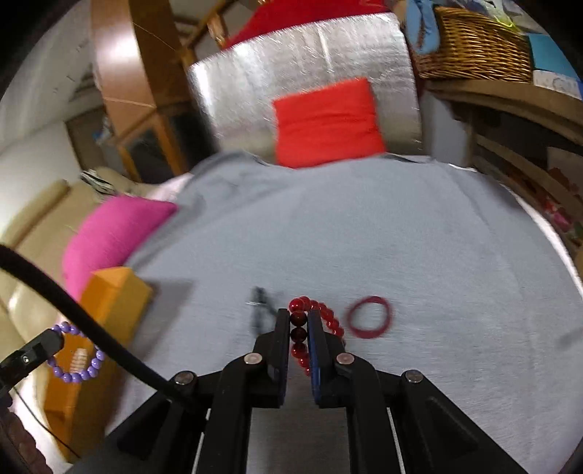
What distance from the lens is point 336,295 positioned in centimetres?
24.3

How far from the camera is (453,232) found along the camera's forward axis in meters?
0.27

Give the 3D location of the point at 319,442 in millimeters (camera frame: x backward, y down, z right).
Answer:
(-131, 146, 19)

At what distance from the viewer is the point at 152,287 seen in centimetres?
36.2

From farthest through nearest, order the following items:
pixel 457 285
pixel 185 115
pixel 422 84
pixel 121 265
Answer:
pixel 185 115, pixel 422 84, pixel 121 265, pixel 457 285

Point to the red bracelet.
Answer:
(298, 334)

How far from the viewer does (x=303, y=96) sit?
2.392ft

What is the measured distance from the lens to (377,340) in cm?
18.9

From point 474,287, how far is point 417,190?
0.825 feet

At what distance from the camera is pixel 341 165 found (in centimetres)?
57.5

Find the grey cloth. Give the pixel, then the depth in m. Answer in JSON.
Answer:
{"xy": [364, 237], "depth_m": 0.307}

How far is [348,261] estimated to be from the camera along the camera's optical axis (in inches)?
11.00

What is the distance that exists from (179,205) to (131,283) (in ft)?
1.11

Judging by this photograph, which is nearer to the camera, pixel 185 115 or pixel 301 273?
pixel 301 273

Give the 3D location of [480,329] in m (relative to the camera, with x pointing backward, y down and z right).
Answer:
(-0.157, 0.072, 0.183)

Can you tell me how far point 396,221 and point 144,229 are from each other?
558 mm

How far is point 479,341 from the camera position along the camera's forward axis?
148 mm

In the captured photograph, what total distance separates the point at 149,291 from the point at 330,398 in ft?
1.20
